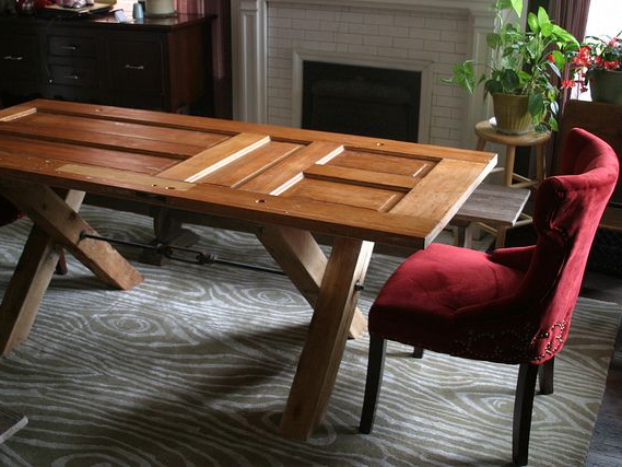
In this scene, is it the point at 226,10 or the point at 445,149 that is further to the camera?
the point at 226,10

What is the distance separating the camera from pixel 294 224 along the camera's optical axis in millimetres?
2209

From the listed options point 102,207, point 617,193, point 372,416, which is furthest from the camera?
point 102,207

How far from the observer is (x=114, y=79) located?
14.8 feet

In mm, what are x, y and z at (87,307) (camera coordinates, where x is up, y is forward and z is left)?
(-279, 3289, 836)

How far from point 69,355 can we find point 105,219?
1.31 meters

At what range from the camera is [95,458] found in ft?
7.91

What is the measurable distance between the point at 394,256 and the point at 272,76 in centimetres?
135

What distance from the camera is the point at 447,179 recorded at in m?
2.52

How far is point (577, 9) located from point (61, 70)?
2.59 metres

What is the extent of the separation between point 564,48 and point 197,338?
6.87 ft

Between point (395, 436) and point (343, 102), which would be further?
point (343, 102)

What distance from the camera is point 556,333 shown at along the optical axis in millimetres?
2314

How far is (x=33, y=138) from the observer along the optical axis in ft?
9.47

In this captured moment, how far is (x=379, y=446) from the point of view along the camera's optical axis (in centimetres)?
250

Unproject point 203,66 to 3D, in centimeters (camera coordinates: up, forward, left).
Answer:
(90, 470, 57)

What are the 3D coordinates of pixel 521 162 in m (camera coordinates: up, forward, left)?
(0.35, 4.29, -1.02)

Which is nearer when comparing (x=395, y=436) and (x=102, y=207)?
(x=395, y=436)

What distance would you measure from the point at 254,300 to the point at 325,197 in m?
1.10

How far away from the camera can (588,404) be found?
2.74 m

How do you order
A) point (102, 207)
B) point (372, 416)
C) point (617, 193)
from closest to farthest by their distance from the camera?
point (372, 416)
point (617, 193)
point (102, 207)

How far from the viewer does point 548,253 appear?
213 cm

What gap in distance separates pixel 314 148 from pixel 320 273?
40 cm
